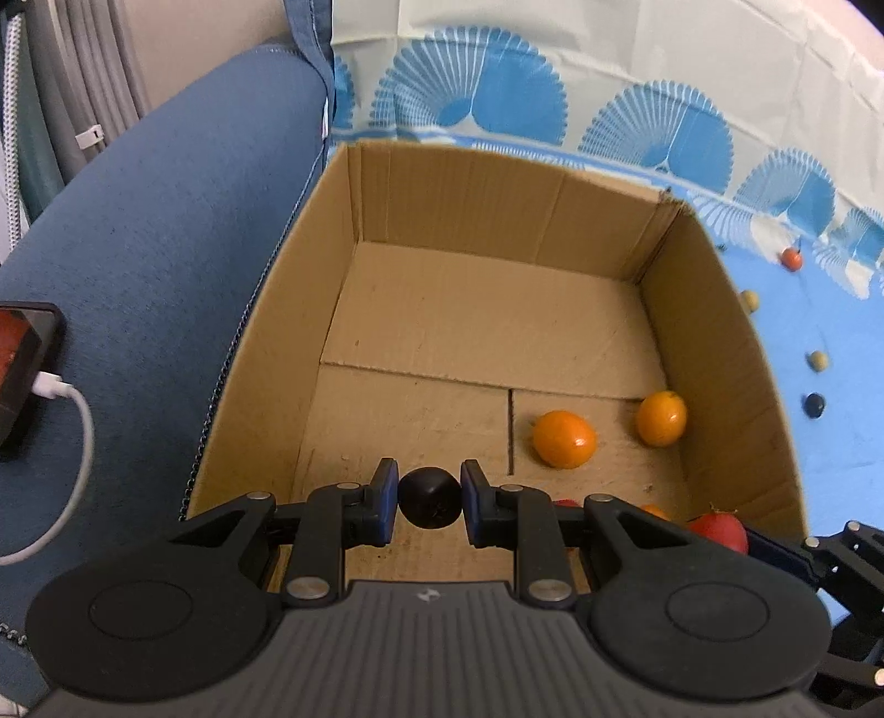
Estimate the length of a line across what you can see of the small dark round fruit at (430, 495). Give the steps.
Actual size ≈ 2.2 cm
Endpoints: (430, 466), (430, 529)
Apparent size = 529 - 466 = 63 px
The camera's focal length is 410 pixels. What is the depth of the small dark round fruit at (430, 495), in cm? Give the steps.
Depth = focal length · actual size / apparent size = 410 · 2.2 / 63 = 14.3 cm
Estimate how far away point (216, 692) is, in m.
0.034
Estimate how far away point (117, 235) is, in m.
0.182
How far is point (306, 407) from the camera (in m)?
0.253
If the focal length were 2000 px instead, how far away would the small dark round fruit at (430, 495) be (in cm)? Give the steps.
Depth = focal length · actual size / apparent size = 2000 · 2.2 / 63 = 69.8 cm
